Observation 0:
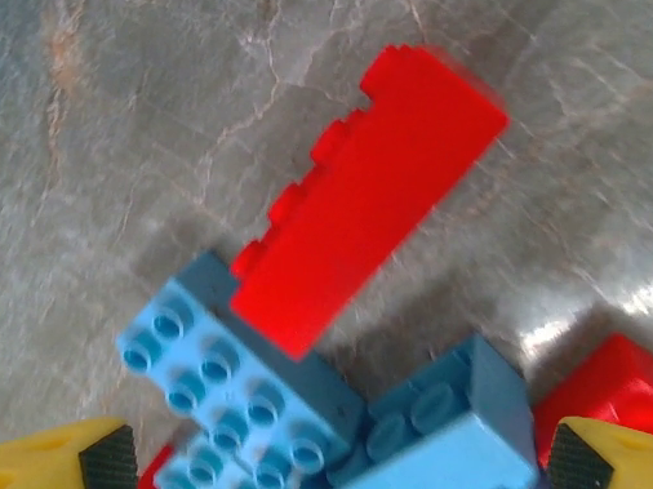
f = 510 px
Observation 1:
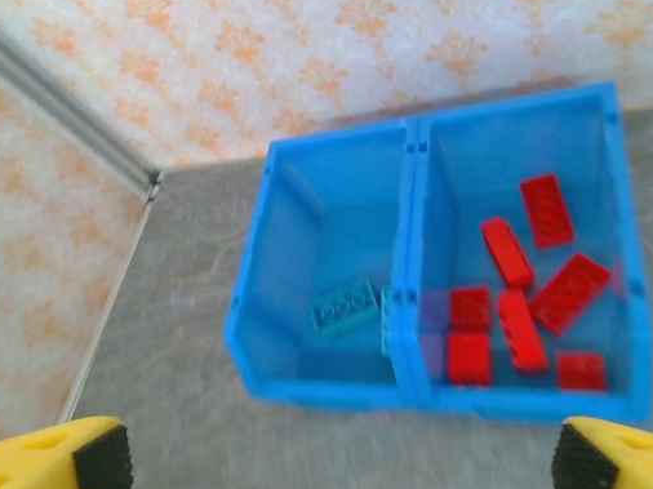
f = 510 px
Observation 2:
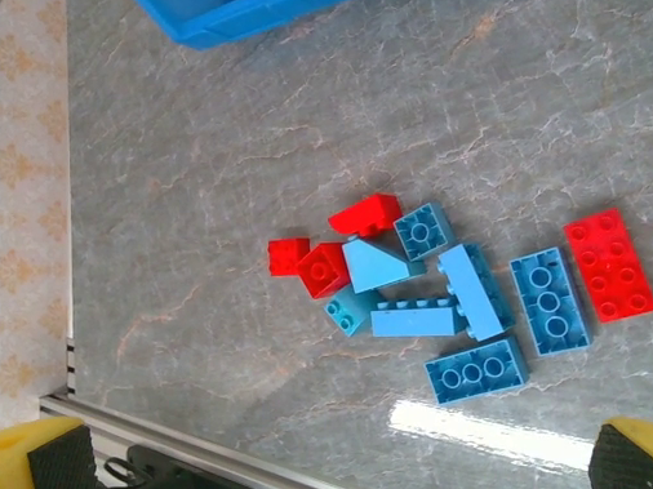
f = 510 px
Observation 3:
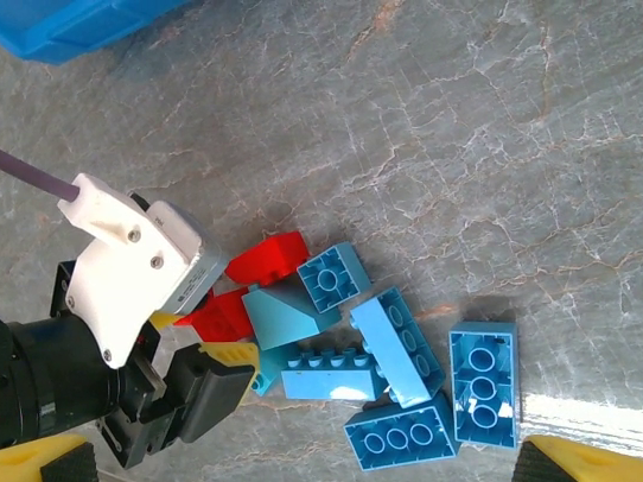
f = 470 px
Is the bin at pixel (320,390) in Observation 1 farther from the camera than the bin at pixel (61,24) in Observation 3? yes
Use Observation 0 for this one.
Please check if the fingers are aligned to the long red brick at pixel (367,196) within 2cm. no
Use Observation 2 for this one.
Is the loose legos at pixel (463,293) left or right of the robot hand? right
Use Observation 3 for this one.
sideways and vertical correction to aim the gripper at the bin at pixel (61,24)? 16.2cm left / 9.2cm up
